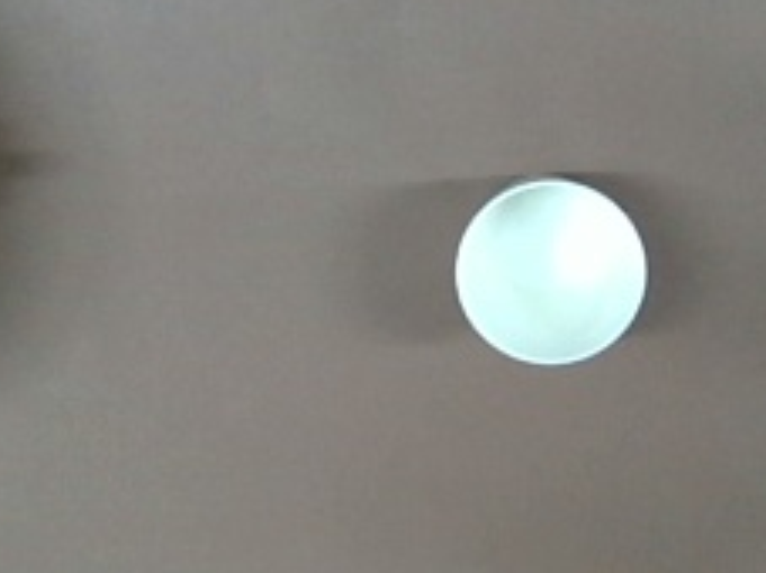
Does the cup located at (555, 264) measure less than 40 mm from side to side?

No.

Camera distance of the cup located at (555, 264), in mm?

538

